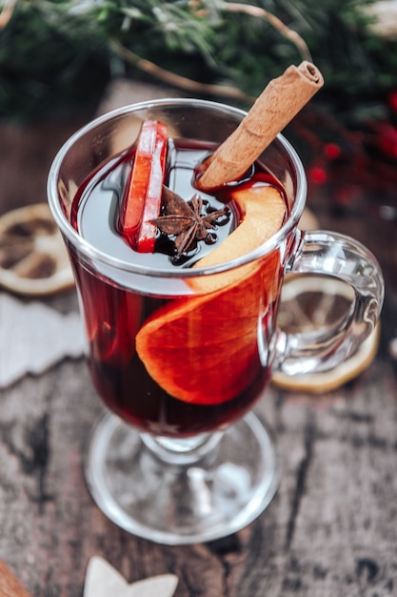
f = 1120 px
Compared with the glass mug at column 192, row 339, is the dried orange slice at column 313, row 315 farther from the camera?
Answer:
yes
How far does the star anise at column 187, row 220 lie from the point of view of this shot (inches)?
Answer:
13.1 inches
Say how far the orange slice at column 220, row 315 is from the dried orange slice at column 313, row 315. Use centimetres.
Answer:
13.3 centimetres
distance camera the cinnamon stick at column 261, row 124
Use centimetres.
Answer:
32.5 centimetres
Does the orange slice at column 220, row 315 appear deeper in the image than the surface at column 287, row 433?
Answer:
no
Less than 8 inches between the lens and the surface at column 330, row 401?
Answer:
no
